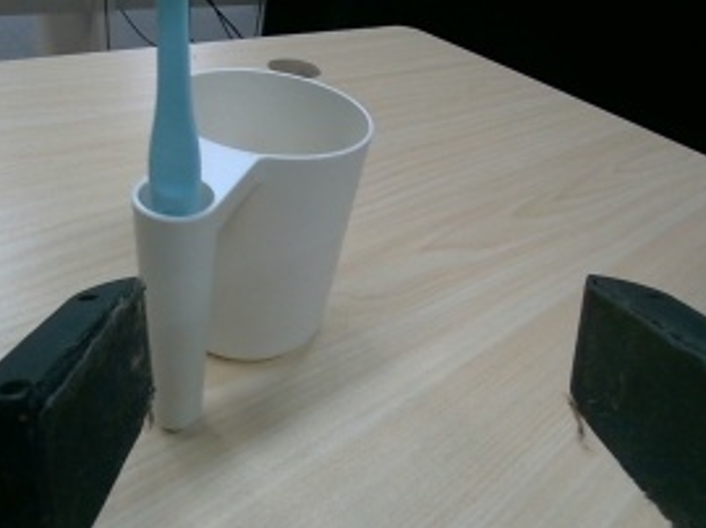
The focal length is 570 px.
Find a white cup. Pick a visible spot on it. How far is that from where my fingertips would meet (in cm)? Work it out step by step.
Where the fingertips would meet: pixel (367, 304), depth ≈ 11.4 cm
White cup: pixel (236, 260), depth ≈ 19.6 cm
Forward = object depth − fingertip depth = 19.6 − 11.4 = 8.2 cm
Right of the fingertips ≈ -3.8 cm
Down from the fingertips ≈ -1.0 cm
Straight-line distance = √(forward² + right² + down²) = √(8.2² + (-3.8)² + (-1.0)²) = 9.1 cm
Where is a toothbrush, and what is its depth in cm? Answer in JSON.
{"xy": [173, 142], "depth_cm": 12.8}
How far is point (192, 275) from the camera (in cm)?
15.3
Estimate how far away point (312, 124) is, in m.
0.234
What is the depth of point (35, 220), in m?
0.286
